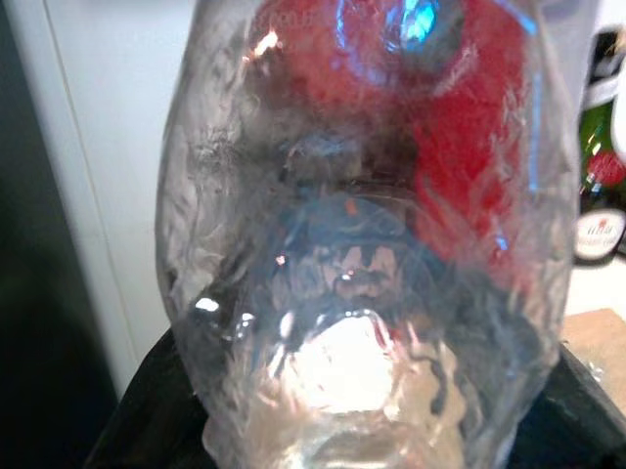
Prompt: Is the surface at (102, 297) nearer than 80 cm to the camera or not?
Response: yep

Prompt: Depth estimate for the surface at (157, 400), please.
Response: 6.4 cm

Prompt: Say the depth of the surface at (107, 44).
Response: 44.1 cm

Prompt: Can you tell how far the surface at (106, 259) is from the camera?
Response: 51.7 cm

